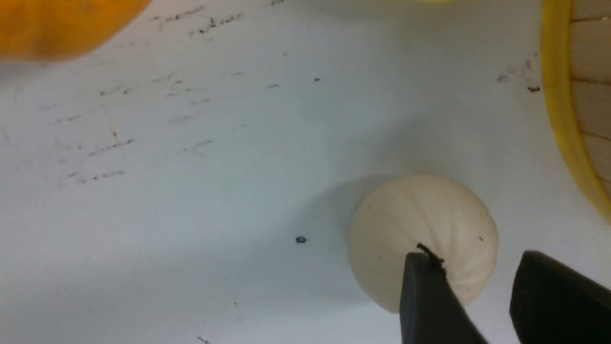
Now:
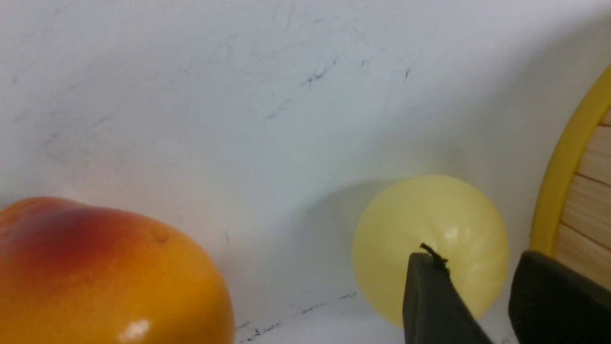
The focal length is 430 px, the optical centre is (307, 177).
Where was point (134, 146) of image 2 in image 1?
out of view
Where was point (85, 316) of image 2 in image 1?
out of view
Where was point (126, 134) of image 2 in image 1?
out of view
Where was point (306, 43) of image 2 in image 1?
out of view
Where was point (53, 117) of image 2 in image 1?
out of view
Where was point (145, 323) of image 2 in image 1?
out of view
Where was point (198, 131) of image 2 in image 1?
out of view
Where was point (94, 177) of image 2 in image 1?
out of view
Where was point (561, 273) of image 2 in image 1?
on the gripper
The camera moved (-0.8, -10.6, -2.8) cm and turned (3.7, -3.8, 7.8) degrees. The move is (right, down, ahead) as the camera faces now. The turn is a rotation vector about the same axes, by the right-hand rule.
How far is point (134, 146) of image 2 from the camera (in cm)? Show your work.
Same point in image 1: out of view, so can't triangulate
Depth by eye ≈ 16.0 cm
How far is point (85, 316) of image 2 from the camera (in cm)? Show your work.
Same point in image 1: out of view, so can't triangulate
Depth by eye ≈ 10.0 cm
